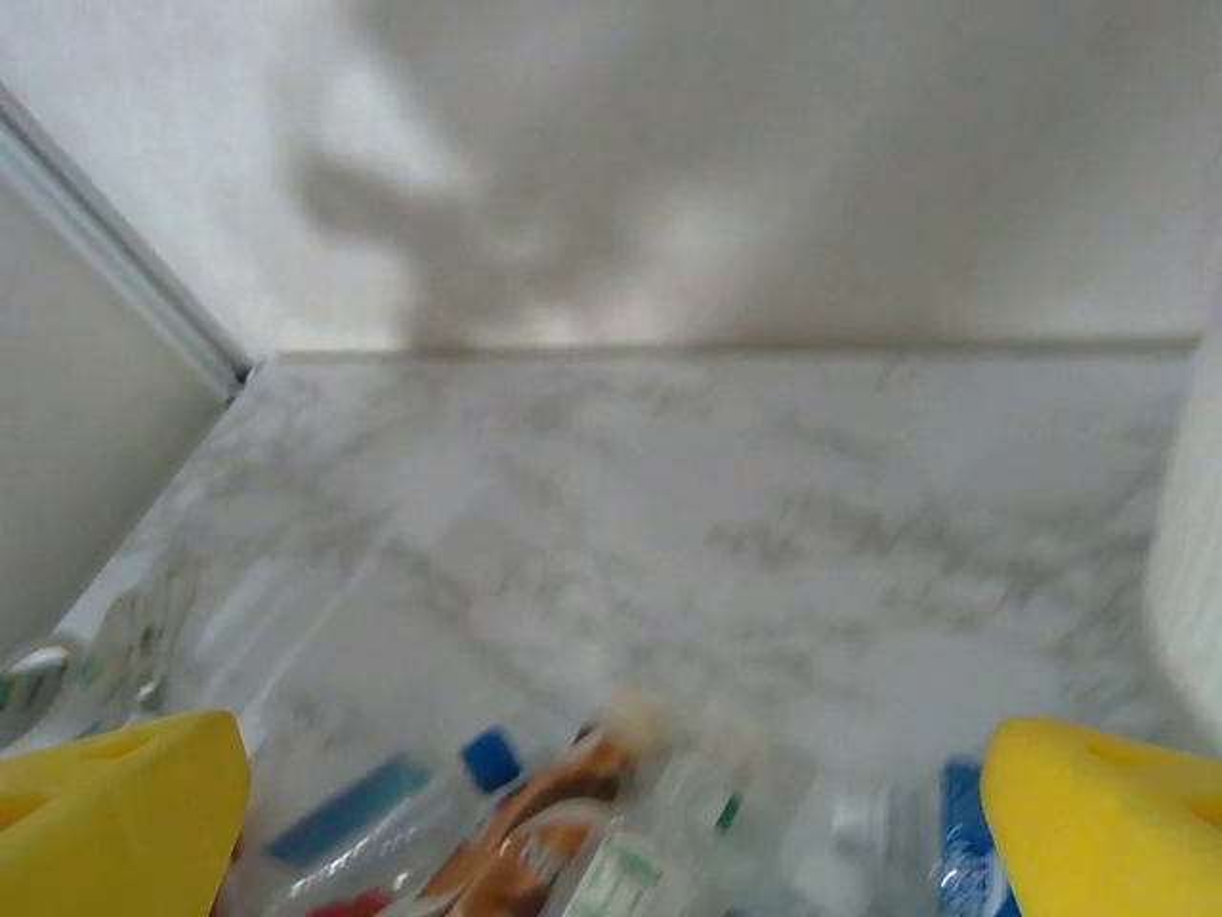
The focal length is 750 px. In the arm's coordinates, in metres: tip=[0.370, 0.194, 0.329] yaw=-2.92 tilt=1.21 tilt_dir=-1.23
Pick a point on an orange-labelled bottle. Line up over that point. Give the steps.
Orange-labelled bottle: pixel (545, 822)
Going straight down, the gripper lands: below the picture
Error right in the picture ≈ -0.118 m
Error up in the picture ≈ 0.084 m
Picture right, in the arm's axes = (cos(yaw), sin(yaw)) = (cos(-2.92), sin(-2.92)) = (-0.976, -0.220)
Picture up, in the arm's axes = (-sin(yaw), cos(yaw)) = (0.220, -0.976)
Move = error right × picture right + error up × picture up = -0.118 × (-0.976, -0.220) + 0.084 × (0.220, -0.976) = (0.134, -0.056) m
Goal = tip + move = (0.370, 0.194) + (0.134, -0.056) = (0.504, 0.138) m
Length of the move = √(0.134² + (-0.056)²) = 0.145 m
Lined up already (within 0.02 m)? 0.145 ≥ 0.02, so no
